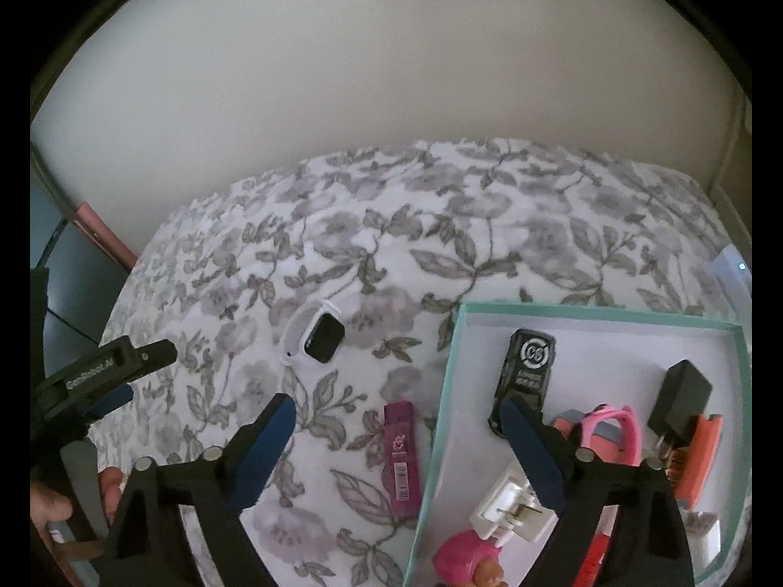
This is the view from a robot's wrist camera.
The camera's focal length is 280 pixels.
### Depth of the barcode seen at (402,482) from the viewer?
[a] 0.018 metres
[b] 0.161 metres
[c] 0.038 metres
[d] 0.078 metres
b

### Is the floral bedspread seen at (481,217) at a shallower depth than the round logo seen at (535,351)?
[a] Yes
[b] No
b

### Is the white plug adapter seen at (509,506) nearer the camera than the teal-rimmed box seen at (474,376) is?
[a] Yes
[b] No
a

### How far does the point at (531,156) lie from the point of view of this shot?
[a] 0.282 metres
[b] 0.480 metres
a

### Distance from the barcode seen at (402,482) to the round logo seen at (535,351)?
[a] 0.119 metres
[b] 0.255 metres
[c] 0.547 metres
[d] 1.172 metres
a

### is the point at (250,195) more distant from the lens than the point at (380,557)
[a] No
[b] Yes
b

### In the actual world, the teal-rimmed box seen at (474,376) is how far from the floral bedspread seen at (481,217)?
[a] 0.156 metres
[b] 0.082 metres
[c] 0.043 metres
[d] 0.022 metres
a

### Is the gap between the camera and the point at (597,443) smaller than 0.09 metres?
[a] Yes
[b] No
b

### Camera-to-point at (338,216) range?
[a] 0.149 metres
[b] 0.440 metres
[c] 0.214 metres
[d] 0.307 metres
d

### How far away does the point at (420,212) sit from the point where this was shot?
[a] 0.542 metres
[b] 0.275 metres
b

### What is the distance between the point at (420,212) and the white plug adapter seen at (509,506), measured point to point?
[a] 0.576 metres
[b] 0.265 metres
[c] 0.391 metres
b

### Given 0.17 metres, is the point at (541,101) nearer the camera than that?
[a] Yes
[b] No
b

